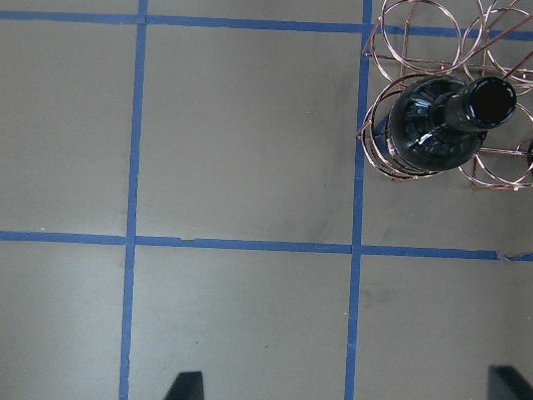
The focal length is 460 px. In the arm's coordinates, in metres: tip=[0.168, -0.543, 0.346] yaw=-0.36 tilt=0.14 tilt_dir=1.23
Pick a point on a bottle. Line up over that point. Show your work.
Bottle: at (438, 123)
Spot straight below the gripper: (321, 276)
Error right in the picture ~ 0.075 m
Error up in the picture ~ 0.120 m
Picture right, in the arm's axes = (cos(yaw), sin(yaw)) = (cos(-0.36), sin(-0.36)) = (0.936, -0.352)
Picture up, in the arm's axes = (-sin(yaw), cos(yaw)) = (0.352, 0.936)
Move = error right * picture right + error up * picture up = 0.075 * (0.936, -0.352) + 0.120 * (0.352, 0.936) = (0.112, 0.086) m
New position = tip + move = (0.168, -0.543) + (0.112, 0.086) = (0.280, -0.457) m
Distance to move = sqrt(0.112**2 + 0.086**2) = 0.141 m
Already lined up (within 0.02 m)? 0.141 >= 0.02, so no
